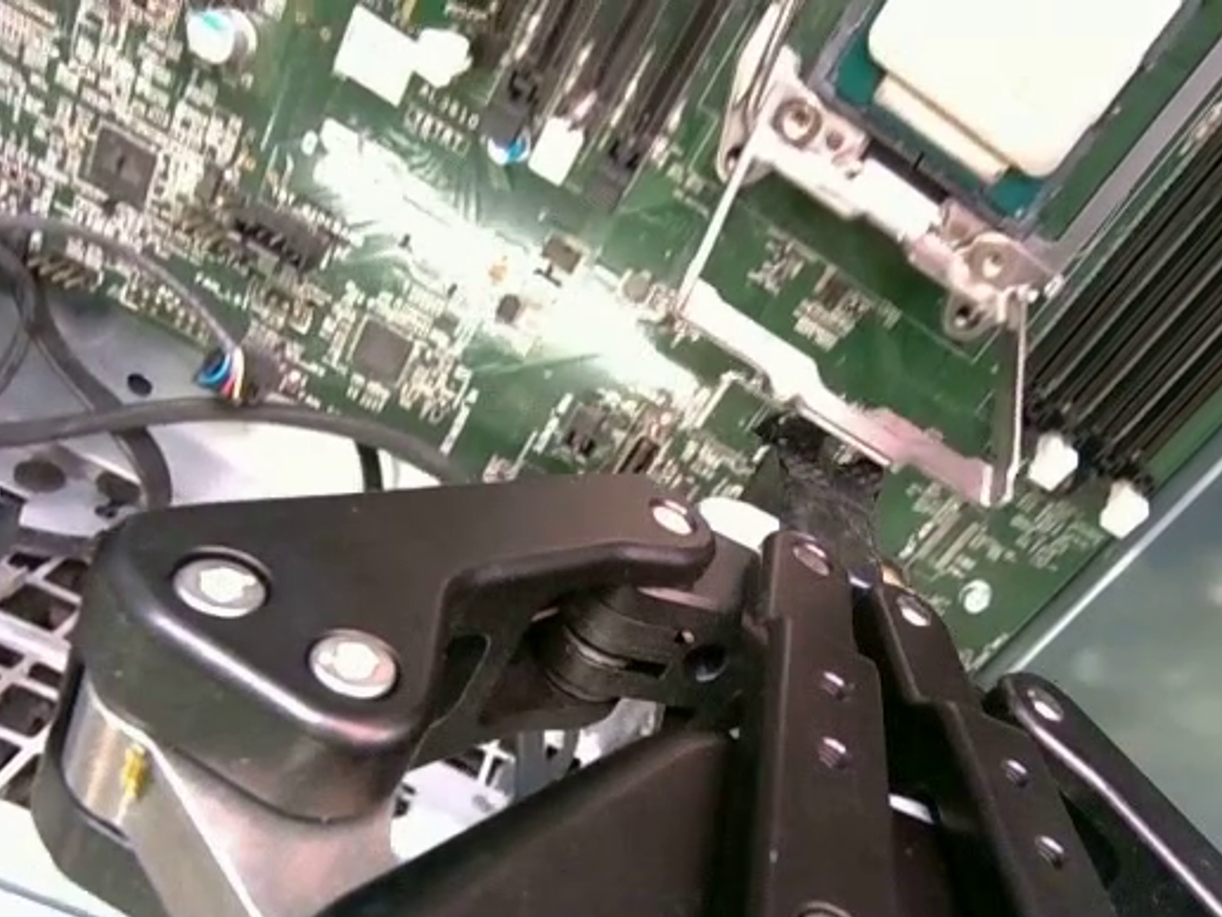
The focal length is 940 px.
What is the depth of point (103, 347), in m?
0.215
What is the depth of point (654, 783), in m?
0.080
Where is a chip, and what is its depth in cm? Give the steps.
Pixel: (119, 167)
Edge pixels: (91, 157), (152, 177)
Span in the image = √((152 − 91)² + (177 − 157)²) = 64 px
True span ≈ 1.2 cm
Depth = focal length × true span ÷ span in the image = 940 × 1.2 ÷ 64 = 17.6 cm
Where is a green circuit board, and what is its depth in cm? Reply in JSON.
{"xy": [481, 309], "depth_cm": 19.7}
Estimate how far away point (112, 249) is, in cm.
19.2
